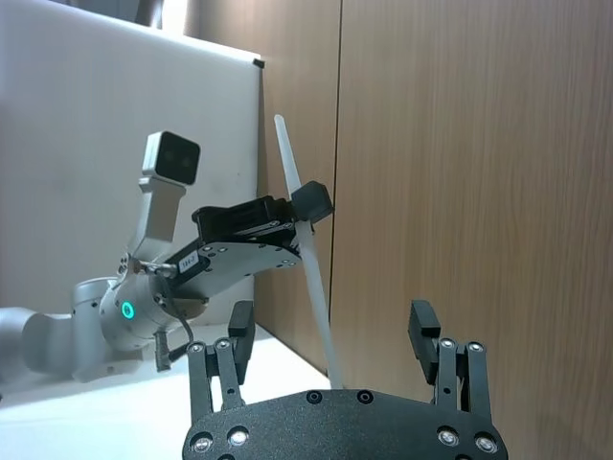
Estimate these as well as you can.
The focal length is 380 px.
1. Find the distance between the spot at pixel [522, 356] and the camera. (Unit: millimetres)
381 mm.
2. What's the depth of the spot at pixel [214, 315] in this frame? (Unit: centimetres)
I'd estimate 93.1 cm.
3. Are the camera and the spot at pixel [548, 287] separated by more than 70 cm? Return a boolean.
False
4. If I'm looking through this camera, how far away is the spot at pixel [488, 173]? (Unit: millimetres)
Estimated at 410 mm.
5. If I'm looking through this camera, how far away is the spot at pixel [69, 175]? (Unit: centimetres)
I'd say 74.4 cm.
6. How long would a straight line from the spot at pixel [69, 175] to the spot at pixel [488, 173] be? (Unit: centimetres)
About 75.3 cm, straight-line.
